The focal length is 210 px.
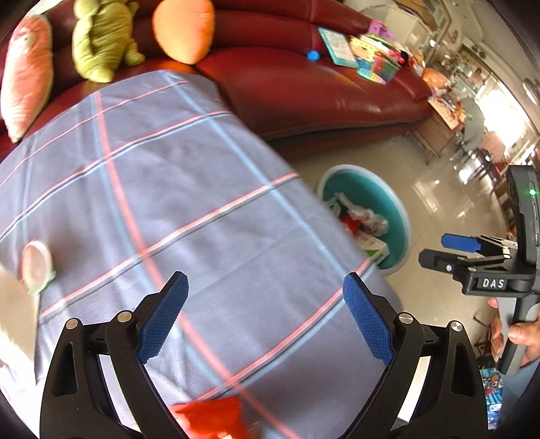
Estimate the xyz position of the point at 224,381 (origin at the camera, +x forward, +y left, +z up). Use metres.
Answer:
(0.143, 0.036, -0.146)

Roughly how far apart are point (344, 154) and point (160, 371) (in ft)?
4.099

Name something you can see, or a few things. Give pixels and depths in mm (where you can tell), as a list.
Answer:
- crumpled red wrapper [216, 417]
- checked cloth [176, 209]: 212 mm
- red sofa [303, 91]: 570 mm

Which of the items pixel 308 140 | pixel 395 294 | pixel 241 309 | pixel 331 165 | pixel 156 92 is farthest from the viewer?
pixel 331 165

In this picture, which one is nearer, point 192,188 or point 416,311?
point 192,188

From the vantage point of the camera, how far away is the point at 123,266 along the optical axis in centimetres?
17.1

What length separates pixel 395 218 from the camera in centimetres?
40.2

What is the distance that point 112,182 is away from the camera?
0.684 feet

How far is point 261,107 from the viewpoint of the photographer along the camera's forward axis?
1.643 feet

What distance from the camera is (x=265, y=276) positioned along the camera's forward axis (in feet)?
0.657

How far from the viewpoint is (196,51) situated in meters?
0.548

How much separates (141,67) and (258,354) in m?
0.826

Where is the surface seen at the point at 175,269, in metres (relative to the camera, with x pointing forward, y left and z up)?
(0.184, 0.085, -0.047)

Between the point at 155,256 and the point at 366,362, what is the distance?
257 millimetres

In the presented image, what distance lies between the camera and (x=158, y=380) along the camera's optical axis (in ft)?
0.421

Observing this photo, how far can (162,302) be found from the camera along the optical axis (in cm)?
7.8

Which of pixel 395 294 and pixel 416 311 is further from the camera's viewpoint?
pixel 416 311

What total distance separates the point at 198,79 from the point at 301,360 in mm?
572
